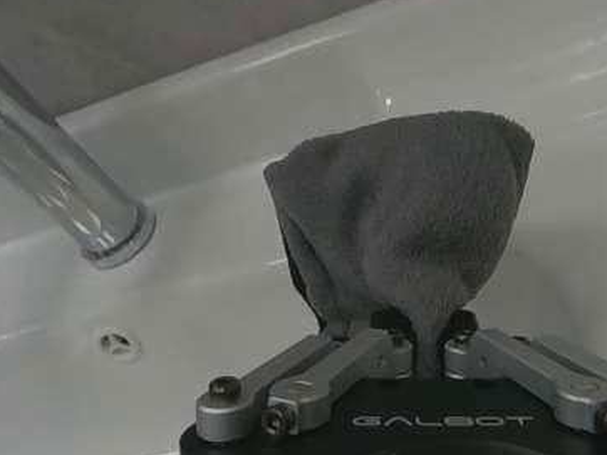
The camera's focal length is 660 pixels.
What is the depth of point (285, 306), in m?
0.371
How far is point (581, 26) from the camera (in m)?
0.358
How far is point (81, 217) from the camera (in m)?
0.396
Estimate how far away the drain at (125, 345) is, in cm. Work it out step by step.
Actual size: about 2.6 cm
Edges: (98, 345), (140, 345)
Size in the image = 140 - 98 = 42 px
Depth = focal length * actual size / size in the image = 660 * 2.6 / 42 = 40.9 cm
